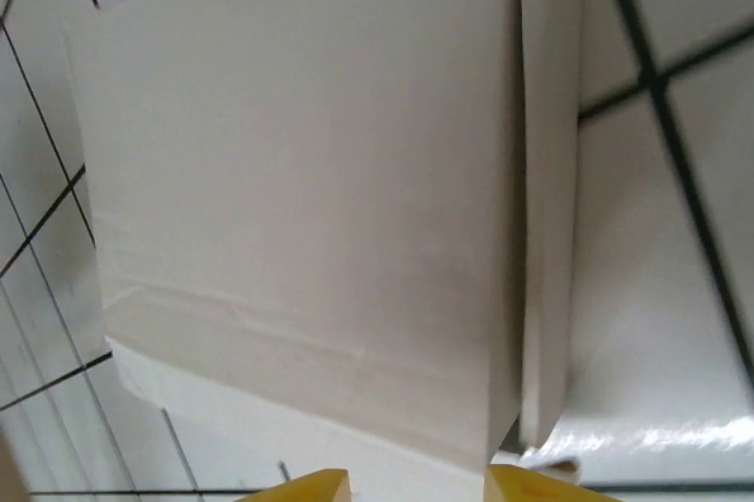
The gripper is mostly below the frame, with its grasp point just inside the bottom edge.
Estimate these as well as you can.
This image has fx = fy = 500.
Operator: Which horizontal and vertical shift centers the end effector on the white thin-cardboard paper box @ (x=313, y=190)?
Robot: 2.6 centimetres to the left; 4.2 centimetres up
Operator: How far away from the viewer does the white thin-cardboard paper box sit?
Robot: ~13.0 centimetres
